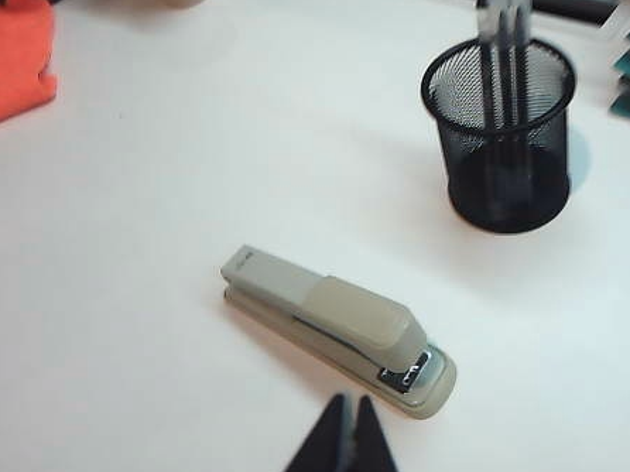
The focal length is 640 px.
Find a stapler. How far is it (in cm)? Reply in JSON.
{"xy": [362, 332], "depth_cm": 32.6}
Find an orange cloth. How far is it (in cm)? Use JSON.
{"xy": [3, 44], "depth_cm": 68.5}
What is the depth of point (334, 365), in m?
0.377
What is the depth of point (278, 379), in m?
0.378
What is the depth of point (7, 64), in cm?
66.0
